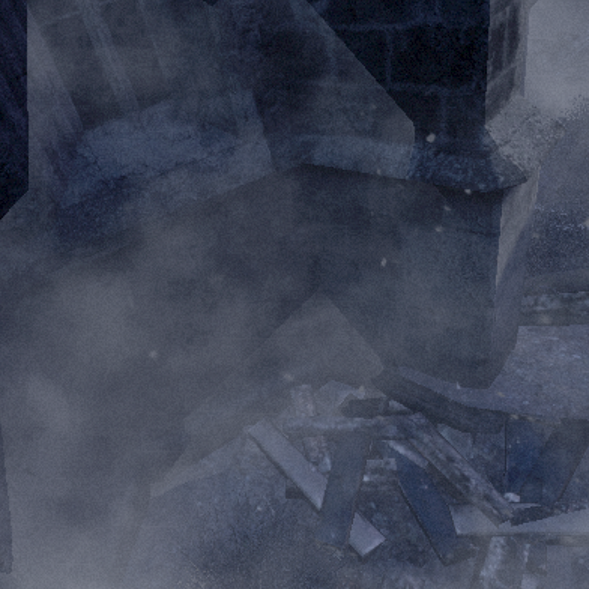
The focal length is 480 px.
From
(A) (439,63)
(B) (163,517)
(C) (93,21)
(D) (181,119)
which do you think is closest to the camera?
(A) (439,63)

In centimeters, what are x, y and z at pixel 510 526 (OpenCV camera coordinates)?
(137, 149, 341)

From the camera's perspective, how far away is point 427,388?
4.09 metres

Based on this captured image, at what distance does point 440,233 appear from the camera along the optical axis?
303cm

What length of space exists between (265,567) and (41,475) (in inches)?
60.8

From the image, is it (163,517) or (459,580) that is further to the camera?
(163,517)

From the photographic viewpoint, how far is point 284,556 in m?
3.61

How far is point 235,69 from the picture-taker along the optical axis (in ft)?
9.45

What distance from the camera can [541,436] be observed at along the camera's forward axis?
3.86 metres

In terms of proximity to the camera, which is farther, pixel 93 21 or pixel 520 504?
pixel 520 504

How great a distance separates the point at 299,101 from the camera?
318 cm

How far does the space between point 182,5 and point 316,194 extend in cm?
150

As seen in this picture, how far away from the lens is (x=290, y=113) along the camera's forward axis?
3254mm

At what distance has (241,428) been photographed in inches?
174

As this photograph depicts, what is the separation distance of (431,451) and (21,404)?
2904mm

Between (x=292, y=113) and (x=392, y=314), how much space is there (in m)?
1.68

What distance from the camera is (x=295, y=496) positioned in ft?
12.8

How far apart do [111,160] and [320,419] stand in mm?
2664

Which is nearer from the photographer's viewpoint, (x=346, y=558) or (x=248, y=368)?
(x=346, y=558)

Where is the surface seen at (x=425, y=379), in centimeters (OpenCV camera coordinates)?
(100, 65, 397)

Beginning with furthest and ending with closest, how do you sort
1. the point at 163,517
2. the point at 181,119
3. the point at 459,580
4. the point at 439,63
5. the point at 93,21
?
the point at 163,517 > the point at 459,580 > the point at 181,119 > the point at 93,21 > the point at 439,63

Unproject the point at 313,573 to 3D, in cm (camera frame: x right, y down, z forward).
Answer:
(10, 185, 340)

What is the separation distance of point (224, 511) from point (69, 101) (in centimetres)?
329
